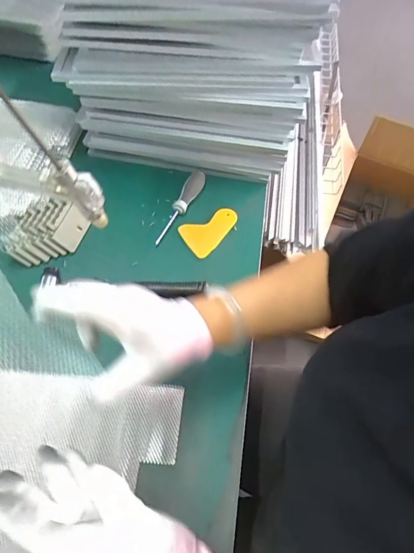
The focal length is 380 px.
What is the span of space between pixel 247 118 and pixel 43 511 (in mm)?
540

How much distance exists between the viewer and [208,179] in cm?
68.3

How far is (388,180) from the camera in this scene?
48.75 inches

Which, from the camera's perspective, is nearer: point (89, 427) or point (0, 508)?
point (0, 508)

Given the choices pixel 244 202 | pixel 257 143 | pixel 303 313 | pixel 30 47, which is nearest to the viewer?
pixel 303 313

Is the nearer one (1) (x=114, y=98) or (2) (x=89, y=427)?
(2) (x=89, y=427)

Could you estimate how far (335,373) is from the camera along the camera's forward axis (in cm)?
31.8

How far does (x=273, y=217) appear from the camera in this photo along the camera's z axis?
2.481 feet

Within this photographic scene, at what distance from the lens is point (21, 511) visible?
0.280 metres

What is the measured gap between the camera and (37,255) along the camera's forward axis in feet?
1.874

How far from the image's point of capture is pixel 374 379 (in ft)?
0.915

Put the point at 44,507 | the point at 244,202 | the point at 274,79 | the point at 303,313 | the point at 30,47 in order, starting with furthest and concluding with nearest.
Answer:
the point at 30,47 → the point at 244,202 → the point at 274,79 → the point at 303,313 → the point at 44,507

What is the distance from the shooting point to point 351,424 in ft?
0.921

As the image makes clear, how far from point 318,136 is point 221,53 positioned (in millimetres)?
553

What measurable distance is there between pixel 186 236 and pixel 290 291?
24.1 centimetres

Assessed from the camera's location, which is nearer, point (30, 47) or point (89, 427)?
point (89, 427)

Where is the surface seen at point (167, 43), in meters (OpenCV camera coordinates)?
(-0.053, -0.318, 0.515)

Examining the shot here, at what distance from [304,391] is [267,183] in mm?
429

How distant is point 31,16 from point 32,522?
975mm

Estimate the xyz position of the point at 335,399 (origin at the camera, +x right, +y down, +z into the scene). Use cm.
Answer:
(10.3, 9.9, 30.2)

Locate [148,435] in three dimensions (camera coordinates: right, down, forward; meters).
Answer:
(-0.072, 0.193, 0.457)

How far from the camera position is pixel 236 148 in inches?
23.78

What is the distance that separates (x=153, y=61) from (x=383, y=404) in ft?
1.659
